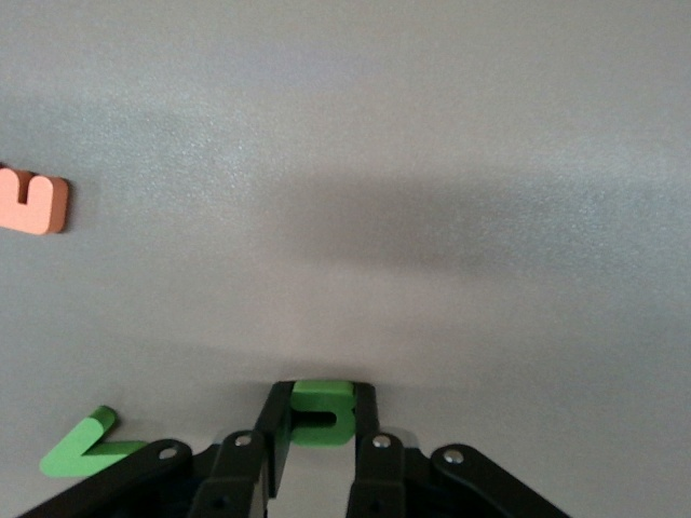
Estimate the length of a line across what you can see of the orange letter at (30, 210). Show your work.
True span: about 2.0 cm
Endpoints: (26, 232), (37, 175)
Apparent span = sqrt((37 - 26)^2 + (232 - 175)^2) = 58 px
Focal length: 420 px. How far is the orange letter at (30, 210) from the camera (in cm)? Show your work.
Distance = focal length * true span / apparent span = 420 * 2.0 / 58 = 14.5 cm
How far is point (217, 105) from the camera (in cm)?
14.0
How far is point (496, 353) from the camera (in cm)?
15.5
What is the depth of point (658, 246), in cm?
14.7
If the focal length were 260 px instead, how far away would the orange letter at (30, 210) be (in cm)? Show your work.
Distance = focal length * true span / apparent span = 260 * 2.0 / 58 = 9.0 cm
